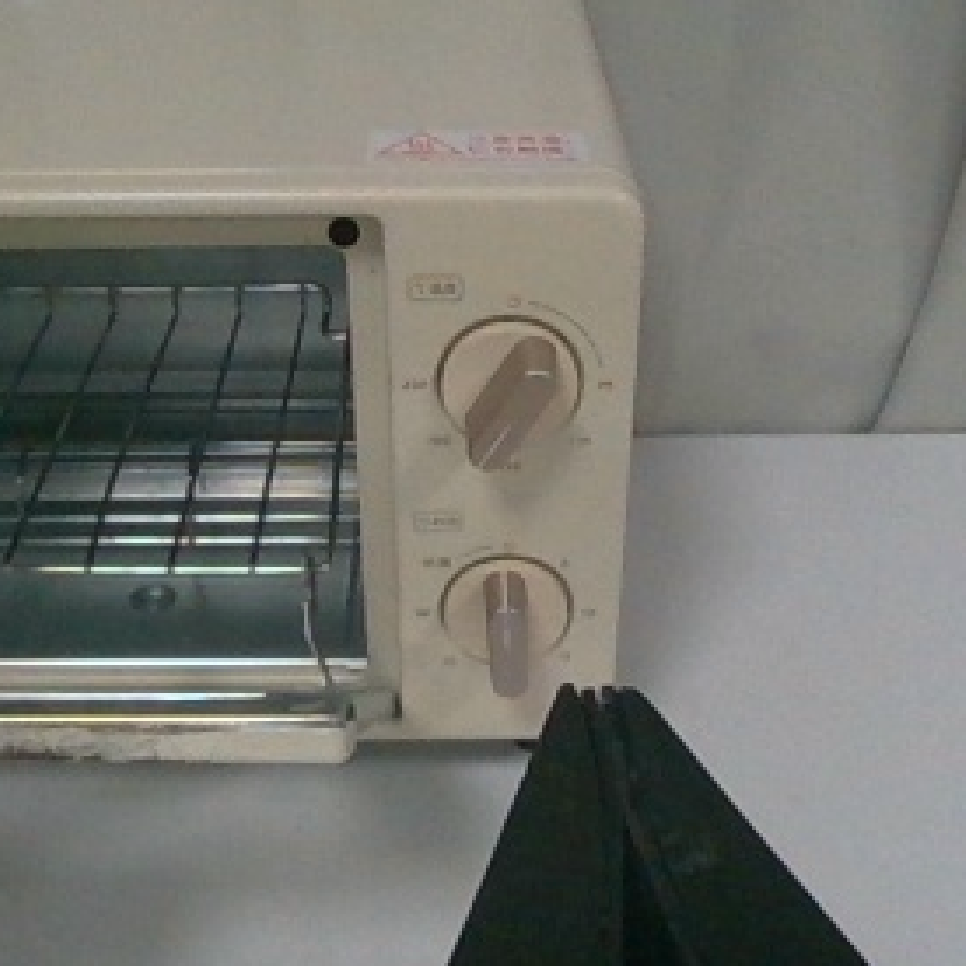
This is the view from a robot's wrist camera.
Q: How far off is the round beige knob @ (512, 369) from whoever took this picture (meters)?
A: 0.345 m.
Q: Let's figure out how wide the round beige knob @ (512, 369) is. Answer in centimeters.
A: 3.5 cm.
